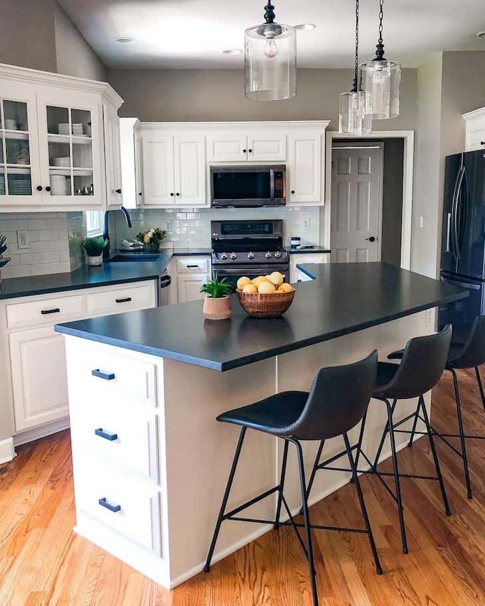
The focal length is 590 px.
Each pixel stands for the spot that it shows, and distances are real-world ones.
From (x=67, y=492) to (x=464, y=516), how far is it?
6.15 ft

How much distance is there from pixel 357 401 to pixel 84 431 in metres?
1.12

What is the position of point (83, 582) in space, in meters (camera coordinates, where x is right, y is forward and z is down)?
(-0.59, 2.19, 1.04)

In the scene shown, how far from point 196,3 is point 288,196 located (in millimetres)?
2334

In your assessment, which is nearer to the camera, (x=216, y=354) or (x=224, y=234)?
(x=216, y=354)

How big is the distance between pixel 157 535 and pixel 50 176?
252 cm

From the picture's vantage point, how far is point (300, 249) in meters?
6.11

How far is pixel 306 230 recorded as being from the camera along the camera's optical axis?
21.3 feet

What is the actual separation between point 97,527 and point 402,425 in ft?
5.99

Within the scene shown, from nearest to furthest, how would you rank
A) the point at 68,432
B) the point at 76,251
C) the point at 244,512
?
1. the point at 244,512
2. the point at 68,432
3. the point at 76,251

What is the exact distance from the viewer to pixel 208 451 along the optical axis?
88.0 inches

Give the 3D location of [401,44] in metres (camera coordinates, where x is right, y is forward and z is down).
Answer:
(1.46, 5.40, -2.37)

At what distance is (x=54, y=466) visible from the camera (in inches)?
125

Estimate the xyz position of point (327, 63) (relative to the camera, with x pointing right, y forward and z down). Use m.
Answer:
(0.87, 6.04, -2.46)

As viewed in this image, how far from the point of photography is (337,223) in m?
7.38

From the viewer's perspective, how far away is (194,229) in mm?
6445

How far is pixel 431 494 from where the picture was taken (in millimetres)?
2854

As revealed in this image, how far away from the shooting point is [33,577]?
222 centimetres

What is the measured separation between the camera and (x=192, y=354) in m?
1.93

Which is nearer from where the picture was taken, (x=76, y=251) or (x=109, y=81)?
(x=76, y=251)

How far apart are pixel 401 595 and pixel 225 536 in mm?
686

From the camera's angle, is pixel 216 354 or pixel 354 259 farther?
pixel 354 259

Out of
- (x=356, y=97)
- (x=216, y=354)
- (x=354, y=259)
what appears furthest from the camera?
(x=354, y=259)
